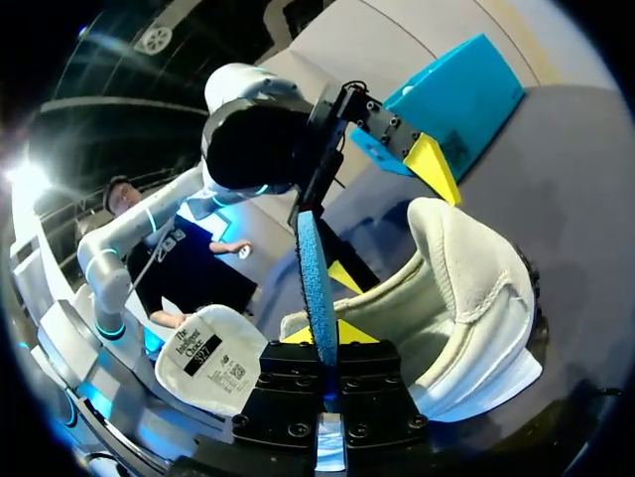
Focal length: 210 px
[INFO] distance camera to the surface at x=253, y=81: 15.2 cm.
[INFO] farther object (the surface at x=279, y=327 | the surface at x=494, y=155): The surface at x=279, y=327.
[INFO] the surface at x=381, y=207 or the surface at x=453, y=145 nearer camera: The surface at x=453, y=145.
[INFO] more distant of the surface at x=253, y=261 / the surface at x=244, y=363: The surface at x=253, y=261.
